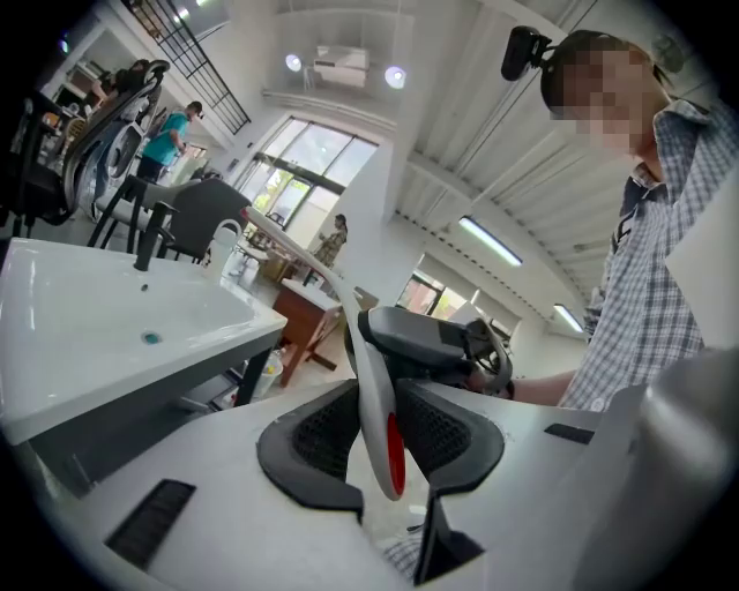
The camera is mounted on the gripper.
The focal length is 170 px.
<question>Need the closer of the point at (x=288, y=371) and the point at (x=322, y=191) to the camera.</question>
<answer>The point at (x=288, y=371).</answer>
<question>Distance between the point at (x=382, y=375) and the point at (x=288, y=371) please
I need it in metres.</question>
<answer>1.49 m.</answer>
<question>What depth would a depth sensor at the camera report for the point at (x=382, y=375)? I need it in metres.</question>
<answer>0.10 m.</answer>
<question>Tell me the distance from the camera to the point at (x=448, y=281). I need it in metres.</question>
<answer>3.98 m.</answer>
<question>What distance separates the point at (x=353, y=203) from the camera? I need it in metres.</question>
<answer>3.75 m.</answer>
